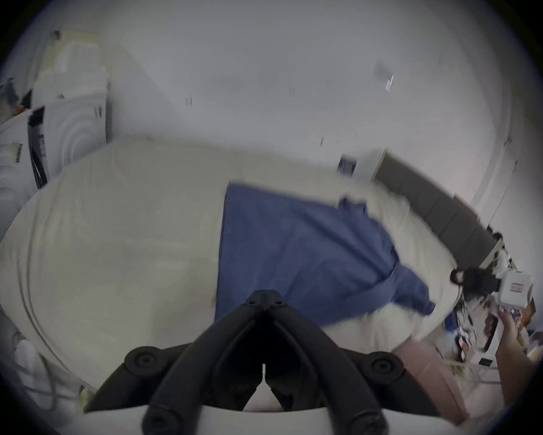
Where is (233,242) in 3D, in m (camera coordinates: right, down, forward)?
(-0.082, 0.054, 0.368)

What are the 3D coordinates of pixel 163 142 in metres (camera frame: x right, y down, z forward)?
(-0.612, -0.430, 0.797)

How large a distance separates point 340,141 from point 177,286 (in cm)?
139.4

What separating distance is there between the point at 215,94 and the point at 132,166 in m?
0.716

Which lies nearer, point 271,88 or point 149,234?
point 149,234

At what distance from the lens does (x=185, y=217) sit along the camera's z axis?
0.387 m

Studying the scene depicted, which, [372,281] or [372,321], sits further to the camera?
[372,281]

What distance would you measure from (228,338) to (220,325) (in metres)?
0.010

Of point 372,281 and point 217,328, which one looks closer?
point 217,328

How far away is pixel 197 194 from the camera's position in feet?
1.569

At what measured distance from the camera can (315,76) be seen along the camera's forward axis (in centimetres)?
89.5

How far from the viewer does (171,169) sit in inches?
22.07

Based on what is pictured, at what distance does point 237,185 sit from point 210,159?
27.2cm

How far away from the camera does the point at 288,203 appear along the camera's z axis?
21.24 inches

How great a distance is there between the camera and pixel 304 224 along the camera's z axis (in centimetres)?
48.4

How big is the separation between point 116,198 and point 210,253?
1.127 ft

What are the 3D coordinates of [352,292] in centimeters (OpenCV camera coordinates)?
(18.3, 16.8, 33.9)

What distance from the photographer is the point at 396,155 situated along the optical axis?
1.354 m

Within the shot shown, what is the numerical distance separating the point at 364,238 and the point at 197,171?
2.099 feet

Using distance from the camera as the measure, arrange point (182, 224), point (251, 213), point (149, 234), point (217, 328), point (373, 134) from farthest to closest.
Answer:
point (373, 134), point (251, 213), point (182, 224), point (149, 234), point (217, 328)

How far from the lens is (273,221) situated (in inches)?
18.06

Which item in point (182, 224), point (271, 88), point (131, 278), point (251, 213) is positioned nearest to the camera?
point (131, 278)

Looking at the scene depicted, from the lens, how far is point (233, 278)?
297 mm
